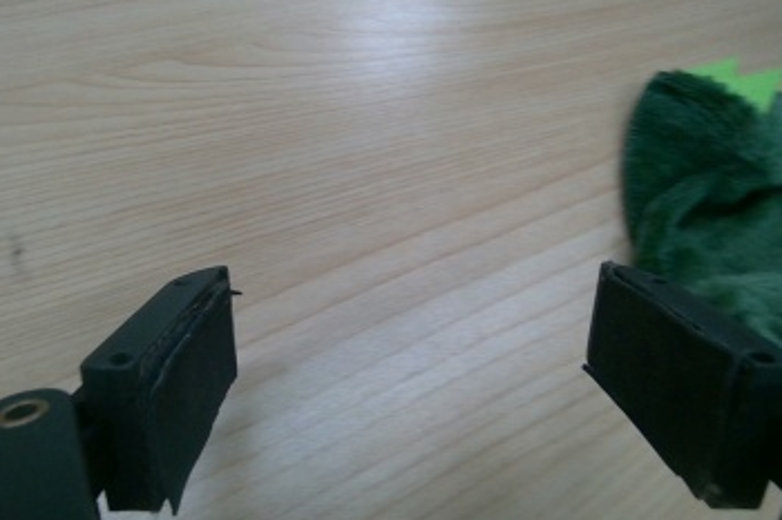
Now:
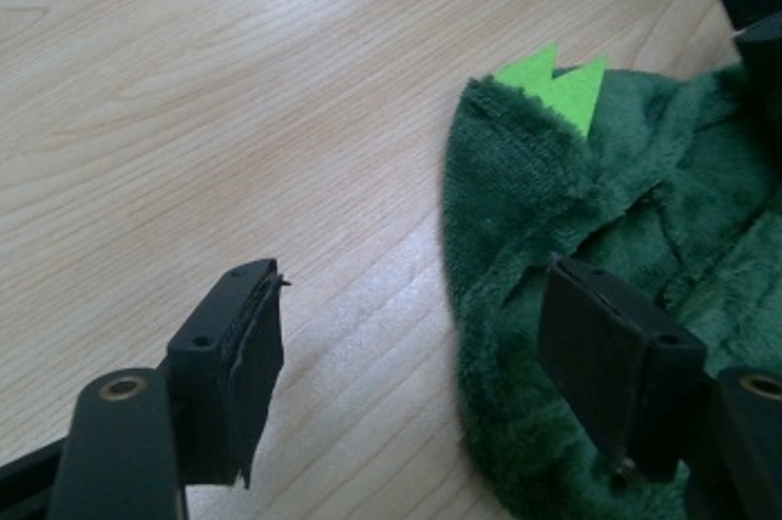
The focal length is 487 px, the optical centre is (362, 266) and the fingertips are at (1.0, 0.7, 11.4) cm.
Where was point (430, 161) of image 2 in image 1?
[610, 123]
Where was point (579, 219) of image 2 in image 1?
[750, 172]
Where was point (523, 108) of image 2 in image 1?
[713, 88]
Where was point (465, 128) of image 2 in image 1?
[653, 100]
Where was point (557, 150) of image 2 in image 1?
[739, 117]
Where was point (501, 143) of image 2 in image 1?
[687, 112]
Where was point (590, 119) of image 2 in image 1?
[768, 104]
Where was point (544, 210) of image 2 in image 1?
[715, 166]
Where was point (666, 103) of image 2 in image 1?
out of view
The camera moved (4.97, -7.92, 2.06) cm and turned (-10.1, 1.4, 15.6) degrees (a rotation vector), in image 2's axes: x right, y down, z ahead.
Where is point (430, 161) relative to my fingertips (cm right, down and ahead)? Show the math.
Same point in image 1: (610, 123)
Lens distortion: small
Corrected for the turn = (610, 123) rotated by (10.1, -1.4, -15.6) degrees = (552, -40)
Parallax in y = -40 - 161 = -201 px
Pixels from centre = -40 - 266 = -306 px
Depth = (focal length * move down - pixels from centre * move ahead) / parallax = (487 * (-7.92) - (-306) * 2.06) / (-201) = (-3857.04 - (-630.36)) / (-201) = -3226.68 / (-201) = 16.1 cm
Right of the camera = (x - centre x) * depth / focal length = (430 - 362) * 16.1 / 487 = 2.2 cm
Down from the camera = (y - centre y) * depth / focal length = (161 - 266) * 16.1 / 487 = -3.5 cm
From the fingertips = (right, down, depth) - fingertips = (2.2, -3.5, 16.1) - (1.0, 0.7, 11.4) = (1.2, -4.2, 4.7) cm
Would the fingertips close on that exact spot? no
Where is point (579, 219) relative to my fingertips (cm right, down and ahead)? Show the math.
Same point in image 1: (750, 172)
Lens distortion: small
Corrected for the turn = (750, 172) rotated by (10.1, -1.4, -15.6) degrees = (704, -25)
Parallax in y = -25 - 219 = -244 px
Pixels from centre = -25 - 266 = -291 px
Depth = (focal length * move down - pixels from centre * move ahead) / parallax = (487 * (-7.92) - (-291) * 2.06) / (-244) = (-3857.04 - (-599.46)) / (-244) = -3257.58 / (-244) = 13.4 cm
Right of the camera = (x - centre x) * depth / focal length = (579 - 362) * 13.4 / 487 = 6.0 cm
Down from the camera = (y - centre y) * depth / focal length = (219 - 266) * 13.4 / 487 = -1.3 cm
From the fingertips = (right, down, depth) - fingertips = (6.0, -1.3, 13.4) - (1.0, 0.7, 11.4) = (5.0, -2.0, 2.0) cm
Would the fingertips close on that exact spot? no
